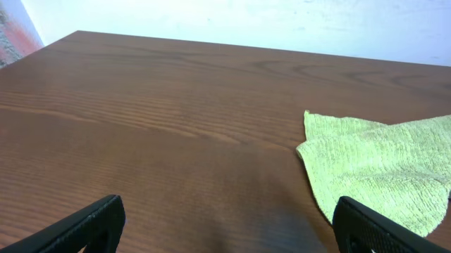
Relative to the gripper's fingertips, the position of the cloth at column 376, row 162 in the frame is higher.
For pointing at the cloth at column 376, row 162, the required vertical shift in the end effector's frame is down.
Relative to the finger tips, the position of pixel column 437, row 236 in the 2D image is lower.
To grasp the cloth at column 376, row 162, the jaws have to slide right.
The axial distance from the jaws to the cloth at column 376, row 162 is 17.6 cm.
